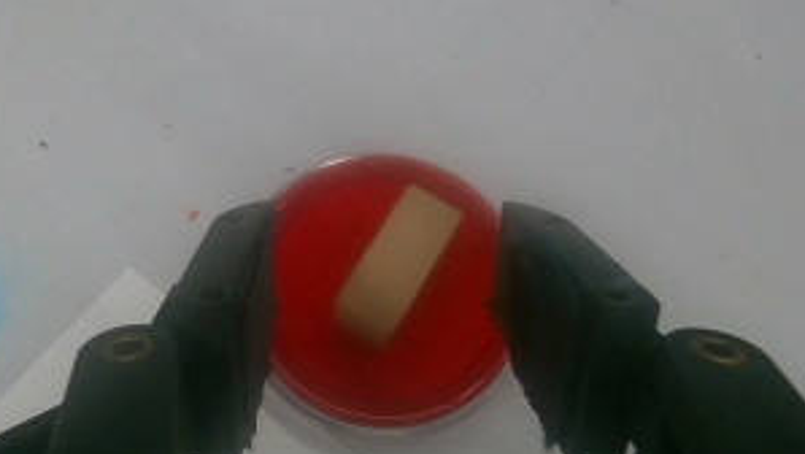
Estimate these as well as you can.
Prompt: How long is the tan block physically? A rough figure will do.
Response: around 4 cm

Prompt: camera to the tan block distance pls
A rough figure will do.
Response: around 14 cm

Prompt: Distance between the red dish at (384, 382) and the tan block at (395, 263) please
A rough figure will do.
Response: around 3 cm

